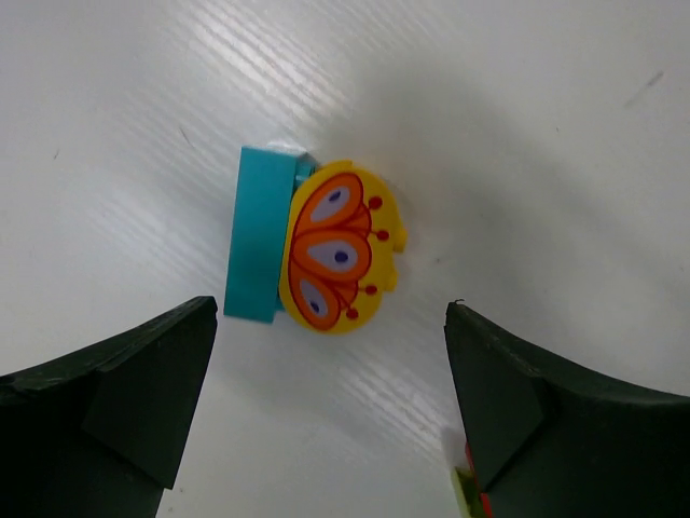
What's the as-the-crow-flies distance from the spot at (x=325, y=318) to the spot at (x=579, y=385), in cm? 9.7 cm
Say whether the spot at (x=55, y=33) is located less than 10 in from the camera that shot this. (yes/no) yes
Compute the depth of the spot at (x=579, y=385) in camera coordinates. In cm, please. That's 7.5 cm.
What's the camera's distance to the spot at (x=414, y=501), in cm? The depth is 22.2 cm.
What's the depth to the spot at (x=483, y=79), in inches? I'd say 6.4 in.
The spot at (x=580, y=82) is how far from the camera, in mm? Close to 161 mm.
